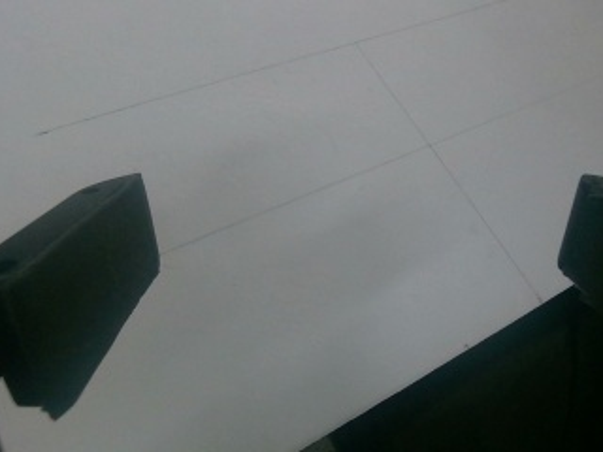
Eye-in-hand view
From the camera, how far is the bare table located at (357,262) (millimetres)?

207 mm.

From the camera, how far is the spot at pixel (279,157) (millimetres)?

232 mm.

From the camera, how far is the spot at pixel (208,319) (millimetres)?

191 mm.

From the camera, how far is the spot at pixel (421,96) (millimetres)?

258 mm.

